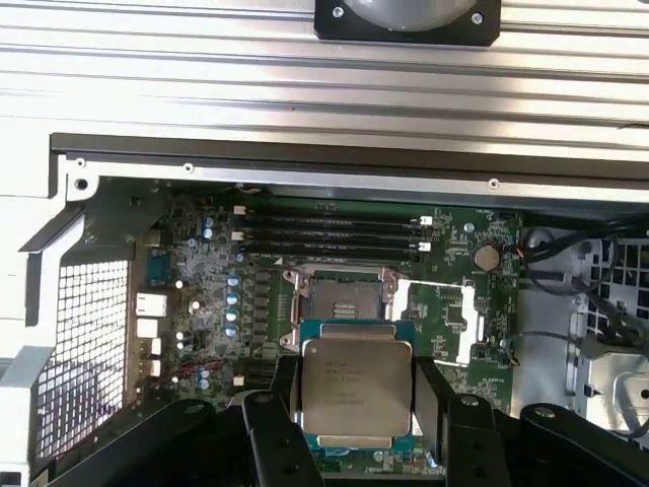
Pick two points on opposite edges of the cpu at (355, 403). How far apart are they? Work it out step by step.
Real span ≈ 5.1 cm
Edges: (355, 450), (357, 320)
Span in the image = √((357 − 355)² + (450 − 320)²) = 130 px
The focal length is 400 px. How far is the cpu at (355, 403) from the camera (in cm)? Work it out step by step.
Depth = focal length × real span ÷ span in the image = 400 × 5.1 ÷ 130 = 15.7 cm
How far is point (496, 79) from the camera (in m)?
0.350
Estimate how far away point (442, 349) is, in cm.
33.3
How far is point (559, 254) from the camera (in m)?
0.347
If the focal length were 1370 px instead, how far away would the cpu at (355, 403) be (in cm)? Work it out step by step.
Depth = focal length × real span ÷ span in the image = 1370 × 5.1 ÷ 130 = 53.7 cm
